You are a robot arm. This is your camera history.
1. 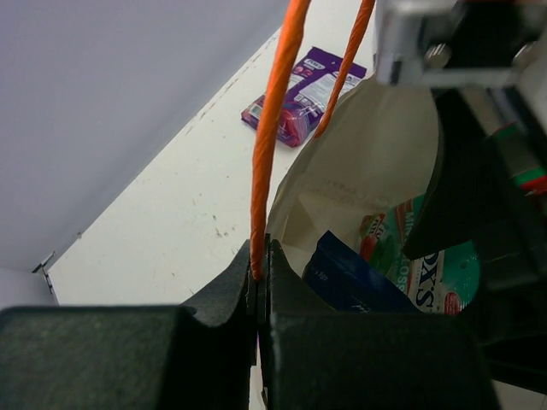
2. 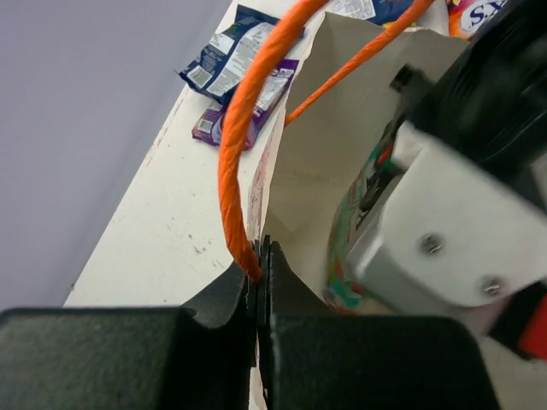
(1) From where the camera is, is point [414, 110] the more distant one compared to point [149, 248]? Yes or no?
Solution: No
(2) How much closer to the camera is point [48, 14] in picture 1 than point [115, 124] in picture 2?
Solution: 173 mm
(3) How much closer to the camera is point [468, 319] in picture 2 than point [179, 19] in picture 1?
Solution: 456 mm
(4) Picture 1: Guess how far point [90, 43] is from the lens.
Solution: Approximately 494 mm
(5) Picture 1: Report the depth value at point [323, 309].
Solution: Approximately 80 mm
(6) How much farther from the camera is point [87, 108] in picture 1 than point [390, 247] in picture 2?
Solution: 444 mm
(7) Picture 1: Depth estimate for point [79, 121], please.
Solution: Approximately 550 mm
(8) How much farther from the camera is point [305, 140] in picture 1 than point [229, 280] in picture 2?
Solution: 412 mm
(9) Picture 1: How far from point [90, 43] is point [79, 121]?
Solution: Approximately 127 mm
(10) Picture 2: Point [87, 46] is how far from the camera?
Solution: Approximately 534 mm
